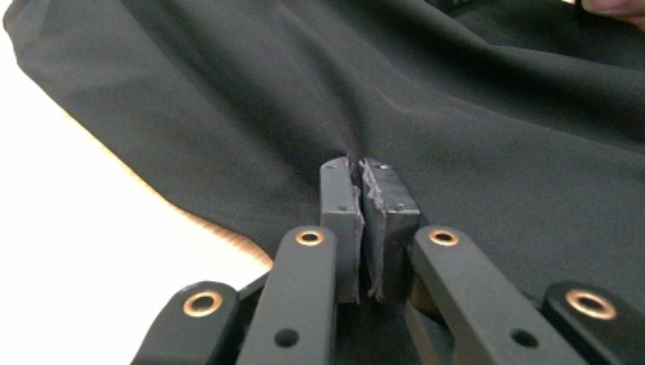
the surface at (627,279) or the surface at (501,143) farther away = The surface at (501,143)
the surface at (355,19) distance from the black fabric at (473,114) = 8.7 centimetres
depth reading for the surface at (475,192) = 14.4 centimetres
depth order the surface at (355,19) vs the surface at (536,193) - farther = The surface at (355,19)
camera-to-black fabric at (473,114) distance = 16.8 centimetres
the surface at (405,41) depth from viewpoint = 18.5 centimetres
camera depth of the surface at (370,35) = 18.8 centimetres
